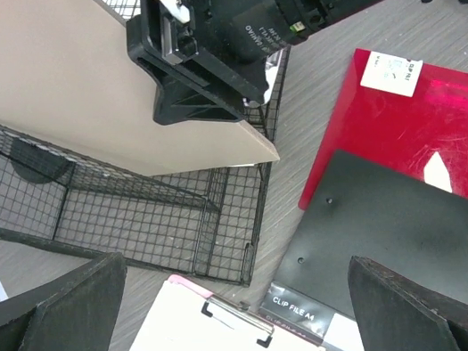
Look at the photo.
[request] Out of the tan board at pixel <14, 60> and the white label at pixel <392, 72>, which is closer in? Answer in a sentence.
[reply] Weighing the tan board at pixel <14, 60> against the white label at pixel <392, 72> for camera distance, the nearer is the tan board.
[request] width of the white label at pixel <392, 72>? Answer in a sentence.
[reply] The white label at pixel <392, 72> measures 7.1 cm across.
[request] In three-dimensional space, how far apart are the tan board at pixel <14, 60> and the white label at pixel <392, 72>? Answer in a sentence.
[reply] The real-world distance between the tan board at pixel <14, 60> and the white label at pixel <392, 72> is approximately 46.7 cm.
